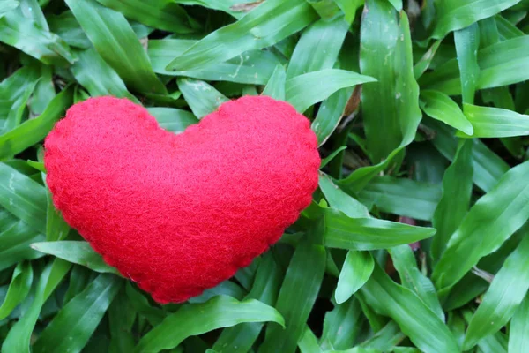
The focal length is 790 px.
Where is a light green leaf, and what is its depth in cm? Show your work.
Location: (216, 71)
Opposite edges: (148, 54), (272, 71)
Span in pixels = sqrt((272 - 148)**2 + (71 - 54)**2) = 125 px
True span ~ 4.0 cm
Depth = focal length * true span / span in pixels = 790 * 4.0 / 125 = 25.3 cm
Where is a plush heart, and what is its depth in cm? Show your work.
Location: (180, 186)
Opposite edges: (50, 189), (315, 184)
Span in pixels = sqrt((315 - 50)**2 + (189 - 184)**2) = 265 px
True span ~ 7.4 cm
Depth = focal length * true span / span in pixels = 790 * 7.4 / 265 = 22.1 cm
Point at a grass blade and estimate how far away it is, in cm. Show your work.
Location: (453, 199)
Opposite edges: (435, 261), (469, 141)
Span in pixels = sqrt((469 - 435)**2 + (261 - 141)**2) = 125 px
True span ~ 4.0 cm
Depth = focal length * true span / span in pixels = 790 * 4.0 / 125 = 25.3 cm
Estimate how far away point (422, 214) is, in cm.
25.7
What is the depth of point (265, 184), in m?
0.218
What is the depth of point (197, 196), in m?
0.216
